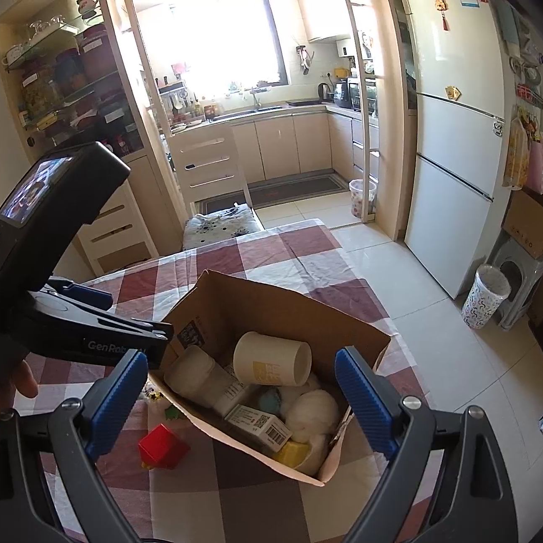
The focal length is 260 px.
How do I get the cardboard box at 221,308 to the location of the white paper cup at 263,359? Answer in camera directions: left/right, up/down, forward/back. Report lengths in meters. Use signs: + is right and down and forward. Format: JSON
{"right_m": 0.052, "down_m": 0.051, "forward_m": -0.068}
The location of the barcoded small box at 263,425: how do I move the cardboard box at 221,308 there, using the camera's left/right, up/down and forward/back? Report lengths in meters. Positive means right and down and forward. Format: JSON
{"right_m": 0.051, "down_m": 0.115, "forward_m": -0.109}
